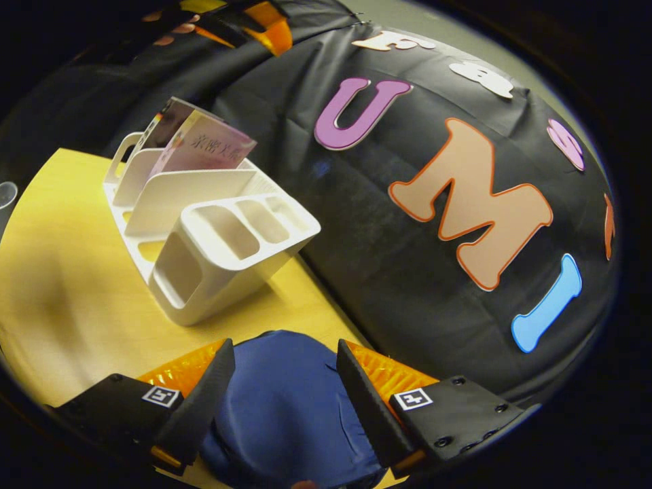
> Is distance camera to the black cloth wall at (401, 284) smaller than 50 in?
yep
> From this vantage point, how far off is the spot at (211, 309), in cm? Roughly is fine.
23 cm
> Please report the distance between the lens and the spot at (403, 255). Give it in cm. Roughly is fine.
48 cm
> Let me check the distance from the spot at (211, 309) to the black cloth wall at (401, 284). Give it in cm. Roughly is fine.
41 cm
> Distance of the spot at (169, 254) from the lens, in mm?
186 mm
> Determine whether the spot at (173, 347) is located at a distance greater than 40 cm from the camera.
nope
